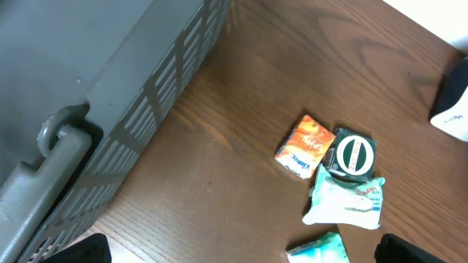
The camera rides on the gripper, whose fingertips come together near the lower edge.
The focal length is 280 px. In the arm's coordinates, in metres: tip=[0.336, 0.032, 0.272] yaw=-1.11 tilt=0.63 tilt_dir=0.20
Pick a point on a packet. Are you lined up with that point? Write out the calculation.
Packet: at (346, 202)
Spot straight below the gripper: (199, 209)
Offset right in the picture ≈ 0.190 m
Offset up in the picture ≈ 0.013 m
Picture right, in the arm's axes = (cos(yaw), sin(yaw)) = (cos(-1.11), sin(-1.11)) = (0.445, -0.896)
Picture up, in the arm's axes = (-sin(yaw), cos(yaw)) = (0.896, 0.445)
Move = offset right · picture right + offset up · picture up = 0.190 · (0.445, -0.896) + 0.013 · (0.896, 0.445) = (0.096, -0.164) m
Goal = tip + move = (0.336, 0.032) + (0.096, -0.164) = (0.432, -0.132) m
Length of the move = √(0.096² + (-0.164)²) = 0.190 m
Lined up (within 0.02 m)? 0.190 ≥ 0.02, so no
